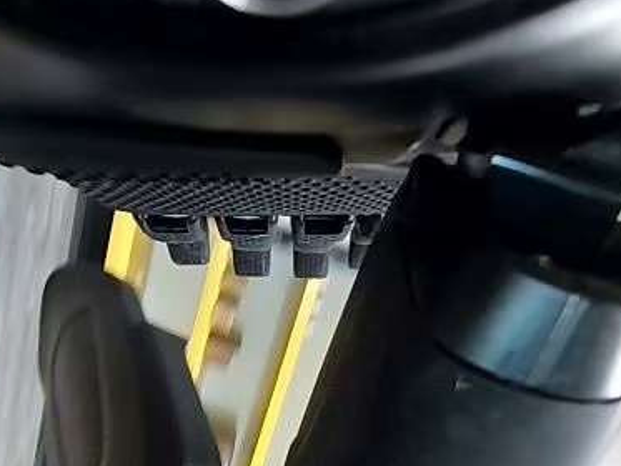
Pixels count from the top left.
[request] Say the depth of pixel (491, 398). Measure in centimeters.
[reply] 5.8 centimeters
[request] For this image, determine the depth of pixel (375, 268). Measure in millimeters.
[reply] 67 millimeters
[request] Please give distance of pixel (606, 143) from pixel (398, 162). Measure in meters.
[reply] 0.022 meters
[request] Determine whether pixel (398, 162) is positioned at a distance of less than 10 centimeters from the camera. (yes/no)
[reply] Yes
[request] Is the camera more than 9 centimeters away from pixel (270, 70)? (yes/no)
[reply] No
